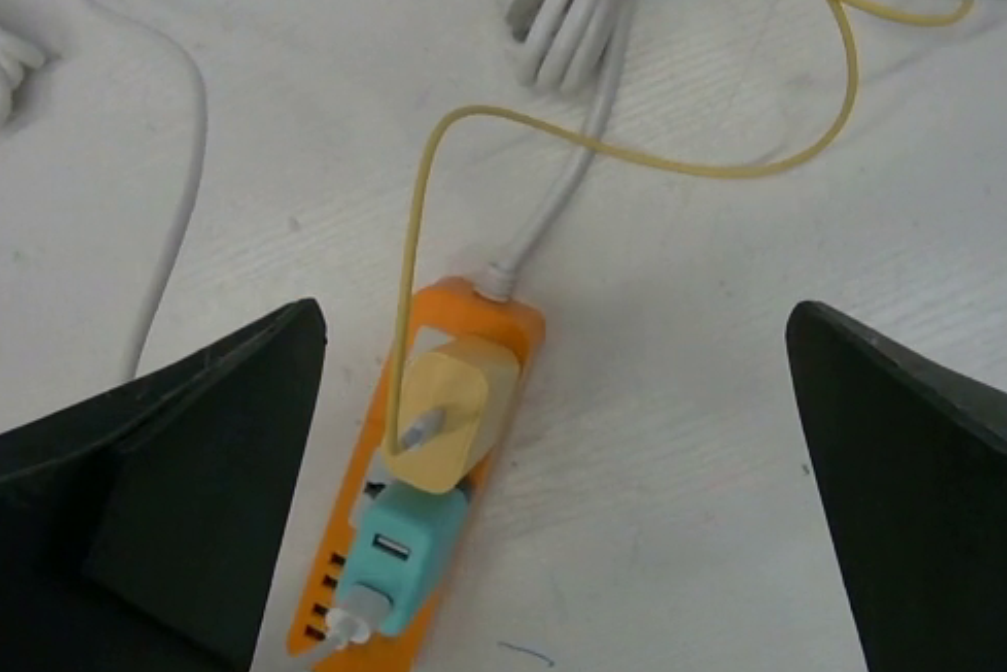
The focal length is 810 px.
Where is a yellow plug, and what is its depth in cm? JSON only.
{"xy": [466, 378], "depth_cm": 24.9}
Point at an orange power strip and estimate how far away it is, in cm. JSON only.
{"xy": [373, 670], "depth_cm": 30.1}
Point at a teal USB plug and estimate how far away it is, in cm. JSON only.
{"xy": [406, 536], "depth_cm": 25.4}
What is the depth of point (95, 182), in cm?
34.5
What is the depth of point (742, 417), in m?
0.31
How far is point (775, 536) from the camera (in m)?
0.31
